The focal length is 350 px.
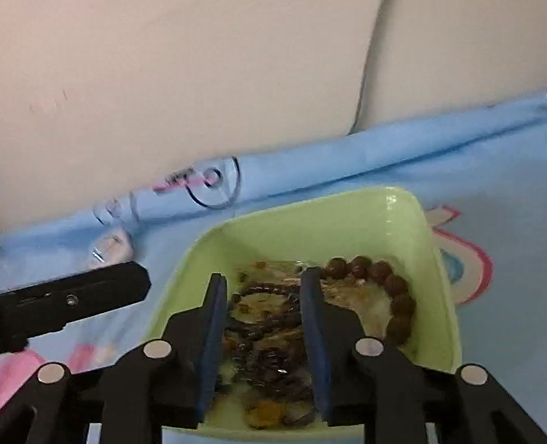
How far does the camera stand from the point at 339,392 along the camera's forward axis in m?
0.072

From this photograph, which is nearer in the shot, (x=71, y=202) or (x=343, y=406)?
(x=343, y=406)

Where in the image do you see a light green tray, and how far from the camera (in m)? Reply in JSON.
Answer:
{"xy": [436, 264], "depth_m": 0.164}

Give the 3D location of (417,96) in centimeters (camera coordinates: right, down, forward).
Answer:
(15.5, -13.1, 33.4)

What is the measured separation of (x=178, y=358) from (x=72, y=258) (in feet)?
1.514

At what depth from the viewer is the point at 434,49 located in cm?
30.1

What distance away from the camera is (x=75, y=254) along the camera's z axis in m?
0.456

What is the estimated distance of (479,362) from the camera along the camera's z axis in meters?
0.159

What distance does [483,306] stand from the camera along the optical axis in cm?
18.5

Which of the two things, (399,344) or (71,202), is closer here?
(399,344)

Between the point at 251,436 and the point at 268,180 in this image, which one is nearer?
the point at 251,436

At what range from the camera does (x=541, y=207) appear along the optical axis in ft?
0.714

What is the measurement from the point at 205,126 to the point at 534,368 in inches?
15.30

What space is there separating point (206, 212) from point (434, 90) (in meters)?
0.290

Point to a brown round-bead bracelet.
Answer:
[395,293]

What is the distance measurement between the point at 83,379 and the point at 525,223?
27.9cm

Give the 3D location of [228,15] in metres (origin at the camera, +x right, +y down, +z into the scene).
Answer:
(-0.045, -0.211, 0.314)

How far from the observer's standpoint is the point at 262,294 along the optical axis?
0.254 m

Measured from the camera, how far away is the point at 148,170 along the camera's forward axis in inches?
17.44
